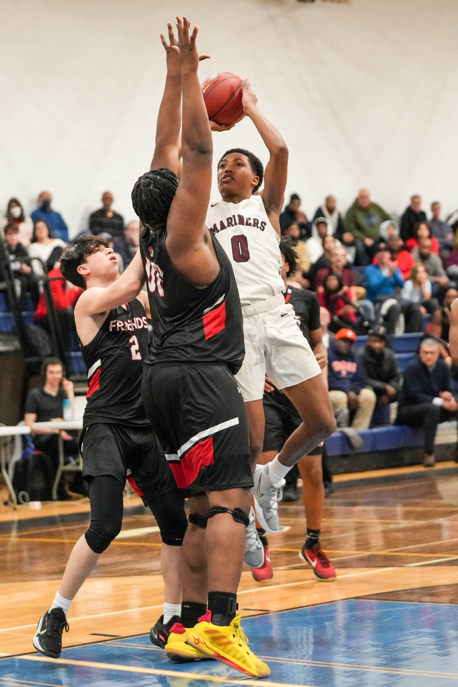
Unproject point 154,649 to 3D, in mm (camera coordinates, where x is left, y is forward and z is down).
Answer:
(317, 4137, 1302)

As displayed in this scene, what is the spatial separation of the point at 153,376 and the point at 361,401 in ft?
24.6

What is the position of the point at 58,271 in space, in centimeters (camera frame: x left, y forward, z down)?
(192, 1094, -81)

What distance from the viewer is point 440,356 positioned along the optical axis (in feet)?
39.3

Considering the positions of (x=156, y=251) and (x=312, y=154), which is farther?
(x=312, y=154)

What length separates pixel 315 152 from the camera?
17.1m

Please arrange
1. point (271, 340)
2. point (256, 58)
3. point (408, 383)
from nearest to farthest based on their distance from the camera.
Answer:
1. point (271, 340)
2. point (408, 383)
3. point (256, 58)

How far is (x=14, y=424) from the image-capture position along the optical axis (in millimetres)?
10969

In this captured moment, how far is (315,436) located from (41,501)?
18.1 feet

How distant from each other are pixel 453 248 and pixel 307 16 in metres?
4.81

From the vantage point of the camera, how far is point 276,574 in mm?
5781

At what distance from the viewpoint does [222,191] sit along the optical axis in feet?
15.9

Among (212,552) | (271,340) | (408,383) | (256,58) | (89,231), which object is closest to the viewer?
(212,552)

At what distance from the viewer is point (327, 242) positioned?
14.7 m

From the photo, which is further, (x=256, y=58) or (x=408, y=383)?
(x=256, y=58)

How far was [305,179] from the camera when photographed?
16.9 meters

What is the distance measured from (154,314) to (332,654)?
4.99ft

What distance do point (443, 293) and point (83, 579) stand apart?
37.2ft

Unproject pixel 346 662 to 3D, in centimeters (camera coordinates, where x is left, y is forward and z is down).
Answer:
(-45, 372, 122)

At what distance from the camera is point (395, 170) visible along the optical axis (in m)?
18.1

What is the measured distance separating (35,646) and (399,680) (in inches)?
58.9

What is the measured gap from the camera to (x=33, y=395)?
9.73m

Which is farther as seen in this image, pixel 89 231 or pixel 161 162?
pixel 89 231
